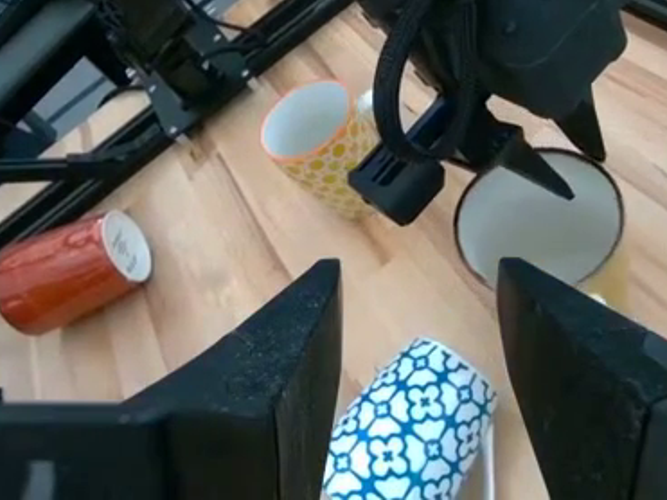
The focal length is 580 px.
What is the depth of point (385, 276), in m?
0.477
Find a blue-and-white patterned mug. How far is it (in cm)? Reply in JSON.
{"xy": [414, 428], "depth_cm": 32.2}
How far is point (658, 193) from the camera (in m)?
0.422
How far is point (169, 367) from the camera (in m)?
0.514
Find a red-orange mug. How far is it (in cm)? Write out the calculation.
Location: (71, 268)
Endpoints: (54, 228), (87, 314)
Span in pixels = √((87 − 54)² + (314 − 228)²) = 92 px
Physical span ≈ 8.9 cm
Depth = focal length × physical span / span in pixels = 580 × 8.9 / 92 = 56.1 cm
